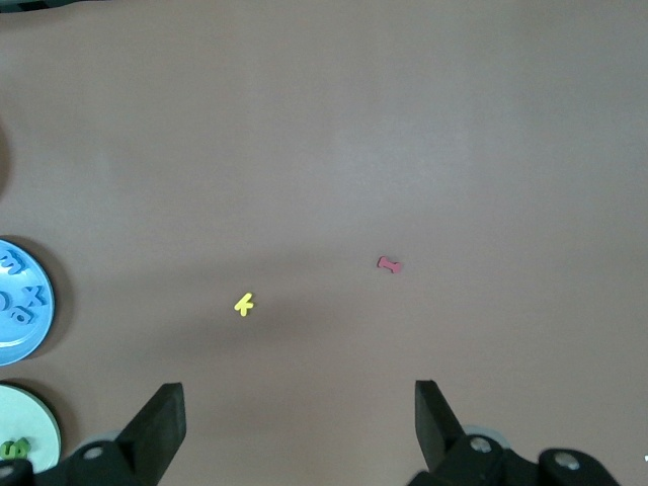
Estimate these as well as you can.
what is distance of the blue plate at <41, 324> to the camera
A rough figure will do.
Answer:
Along the camera's viewing axis, the blue plate at <41, 324> is 59 cm out.
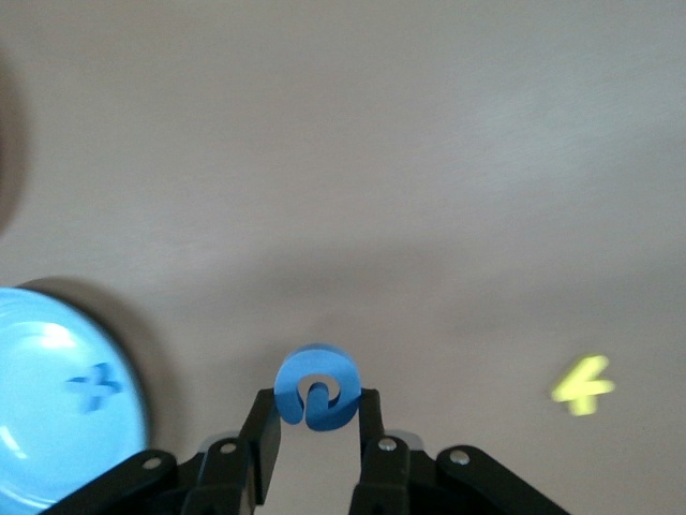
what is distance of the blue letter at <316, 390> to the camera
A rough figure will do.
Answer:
Along the camera's viewing axis, the blue letter at <316, 390> is 15 cm out.
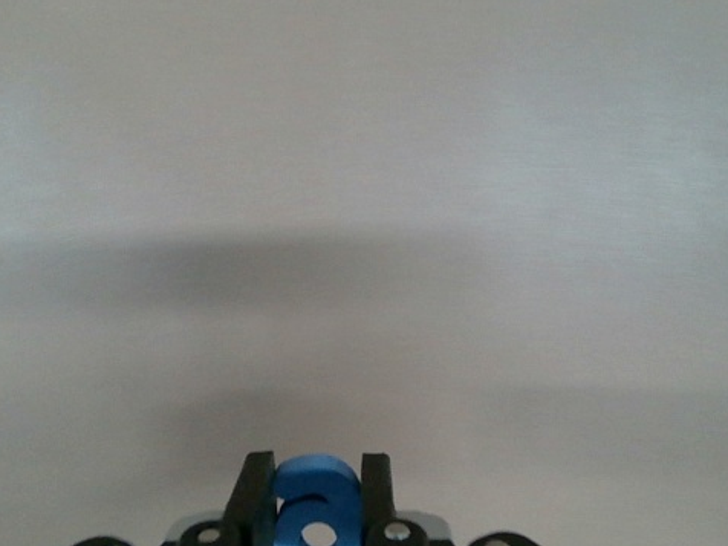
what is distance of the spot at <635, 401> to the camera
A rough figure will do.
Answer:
Along the camera's viewing axis, the spot at <635, 401> is 25 cm out.
